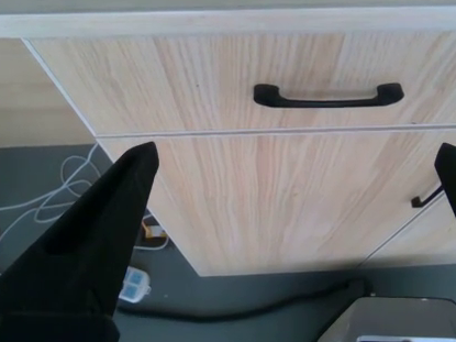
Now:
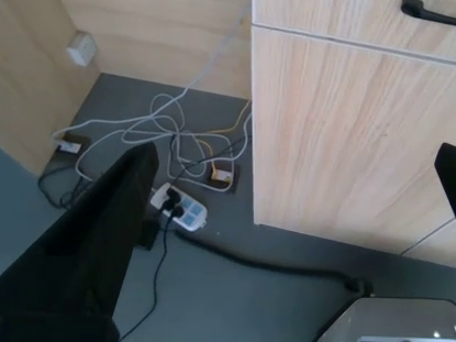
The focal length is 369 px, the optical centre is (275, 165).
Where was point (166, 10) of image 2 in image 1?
[43, 73]
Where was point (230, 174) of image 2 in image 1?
hidden
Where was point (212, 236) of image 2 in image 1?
[161, 301]
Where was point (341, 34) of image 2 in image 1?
[201, 127]
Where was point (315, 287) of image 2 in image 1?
[280, 325]
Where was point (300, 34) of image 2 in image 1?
[156, 135]
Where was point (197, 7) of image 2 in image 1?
hidden
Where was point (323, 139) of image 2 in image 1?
[233, 208]
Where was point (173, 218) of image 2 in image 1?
hidden
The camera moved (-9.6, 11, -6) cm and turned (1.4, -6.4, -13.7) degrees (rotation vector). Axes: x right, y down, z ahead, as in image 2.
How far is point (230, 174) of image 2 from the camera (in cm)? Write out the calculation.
Match in image 1: hidden, so can't triangulate
Estimated depth ≈ 114.5 cm
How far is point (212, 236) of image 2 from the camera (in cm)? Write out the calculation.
Match in image 1: (161, 301)
Lens distortion: small
Without the rotation = (161, 301) rotated by (-1.4, 6.4, 13.7) degrees = (175, 281)
Shift in y = 281 − 236 = 45 px
Pixels from centre = 281 − 165 = 116 px
Depth = (focal length × move down − pixels from centre × move ahead) / shift = (369 × 11 − 116 × (-6)) / 45 = (4059 − (-696)) / 45 = 4755 / 45 = 105.7 cm
